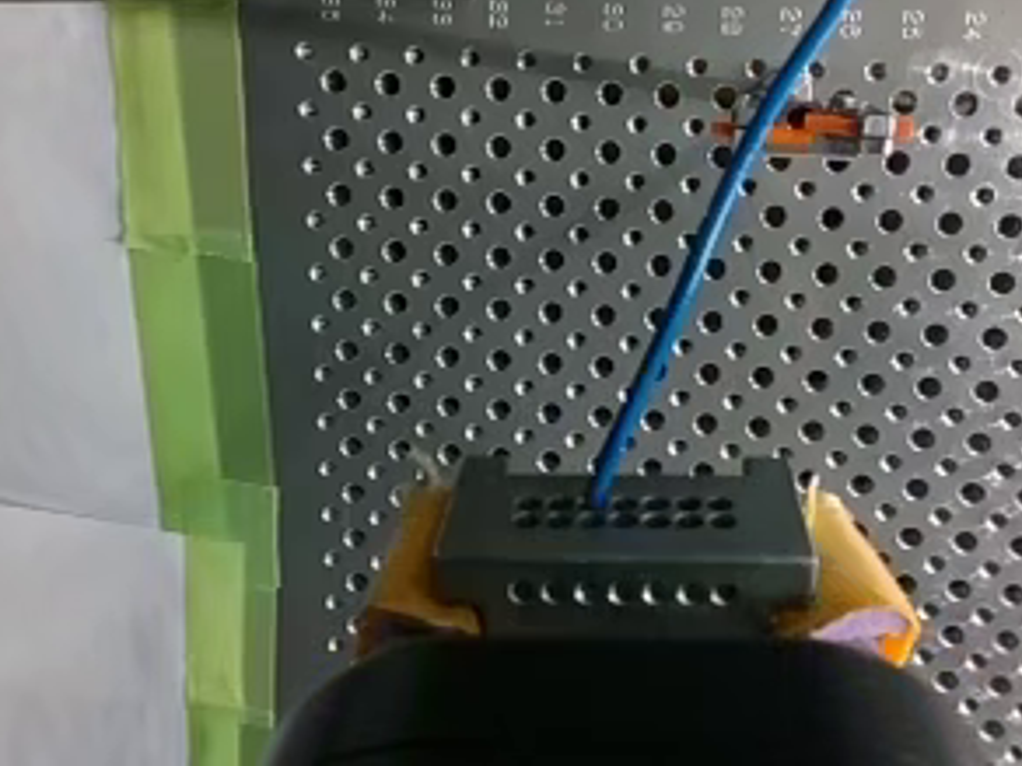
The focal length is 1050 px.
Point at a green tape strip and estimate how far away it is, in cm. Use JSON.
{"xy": [176, 22], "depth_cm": 38.0}
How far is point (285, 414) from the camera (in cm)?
42.1
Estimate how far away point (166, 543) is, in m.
0.446
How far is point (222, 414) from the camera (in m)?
0.424
